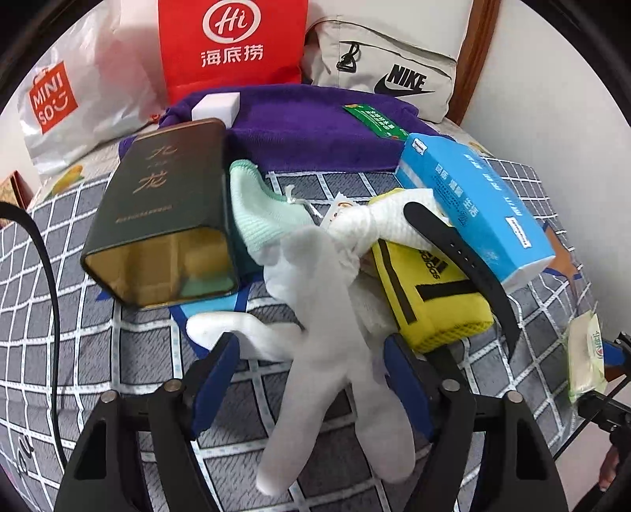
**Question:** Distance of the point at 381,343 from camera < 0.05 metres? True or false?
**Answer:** false

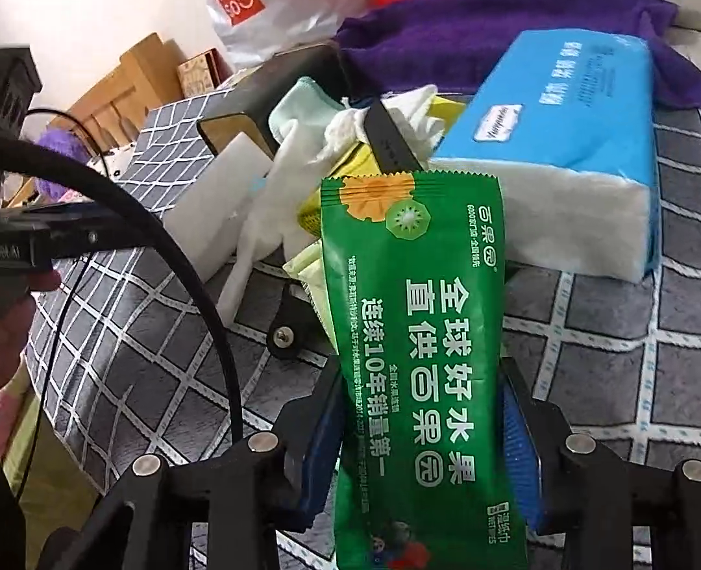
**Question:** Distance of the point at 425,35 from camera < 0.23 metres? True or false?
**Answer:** false

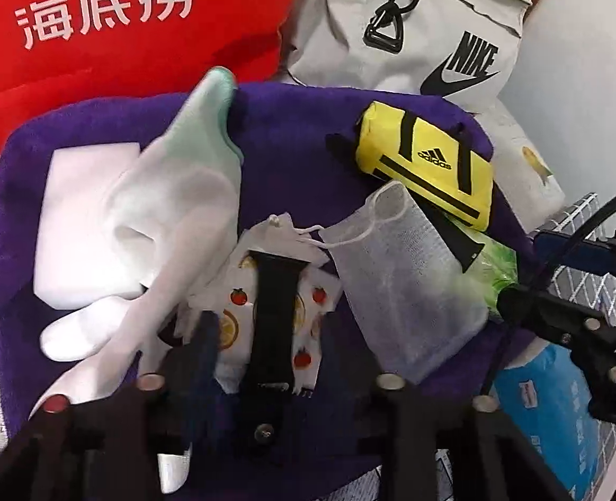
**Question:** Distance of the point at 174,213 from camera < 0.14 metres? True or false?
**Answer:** true

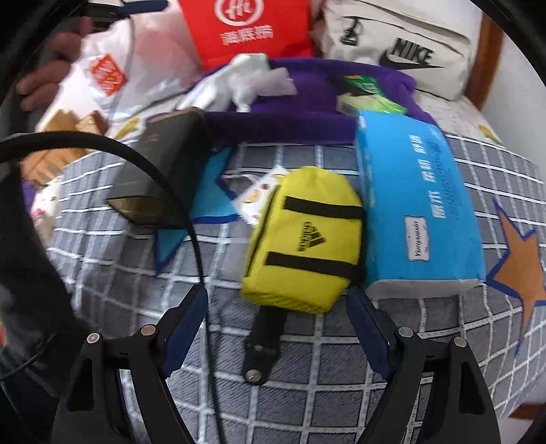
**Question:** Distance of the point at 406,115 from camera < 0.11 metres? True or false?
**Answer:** false

